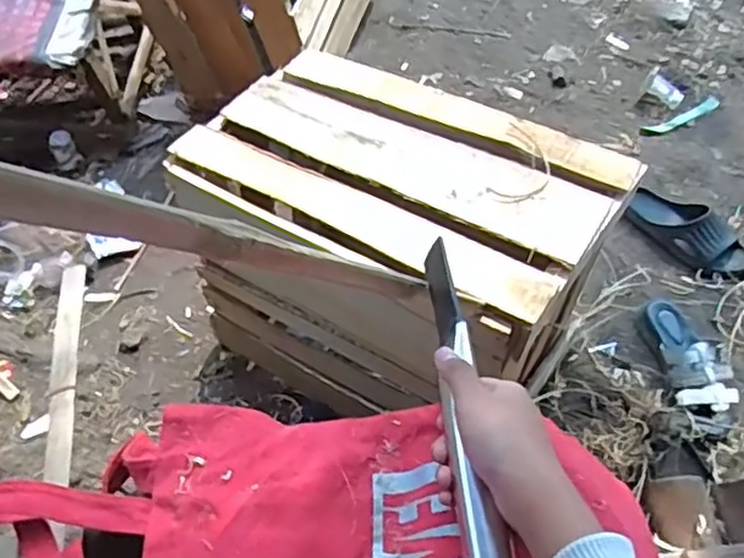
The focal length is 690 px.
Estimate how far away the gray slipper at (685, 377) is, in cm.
116.3
